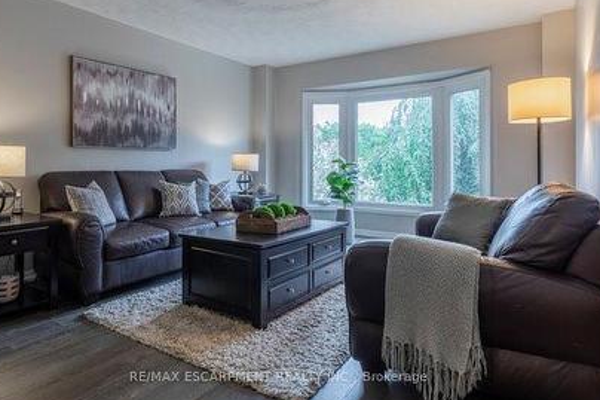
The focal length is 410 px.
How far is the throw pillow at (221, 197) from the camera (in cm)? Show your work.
Edge pixels: (225, 179), (225, 211)
Physical size ≈ 34.5 cm
Size in pixels = 211 − 179 = 32 px
Depth = focal length × physical size / size in pixels = 410 × 34.5 / 32 = 442.0 cm
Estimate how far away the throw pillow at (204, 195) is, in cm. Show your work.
Edge pixels: (201, 178), (205, 213)
Physical size ≈ 37.3 cm
Size in pixels = √((205 − 201)² + (213 − 178)²) = 35 px
Depth = focal length × physical size / size in pixels = 410 × 37.3 / 35 = 436.9 cm
